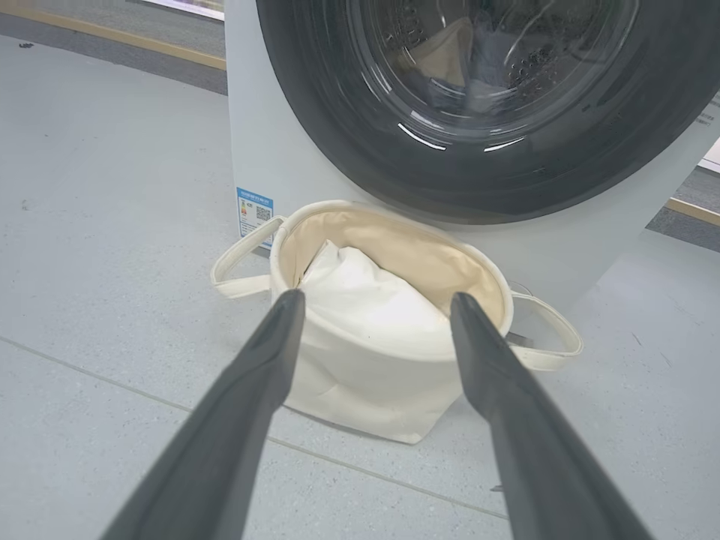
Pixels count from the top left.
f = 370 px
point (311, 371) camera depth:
17.2 in
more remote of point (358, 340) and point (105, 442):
point (105, 442)
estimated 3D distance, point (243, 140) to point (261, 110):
2.6 in
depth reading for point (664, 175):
15.7 in
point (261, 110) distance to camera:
20.2 in
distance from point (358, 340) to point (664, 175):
15.9 in
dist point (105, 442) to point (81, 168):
27.0 in
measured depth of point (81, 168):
34.1 in
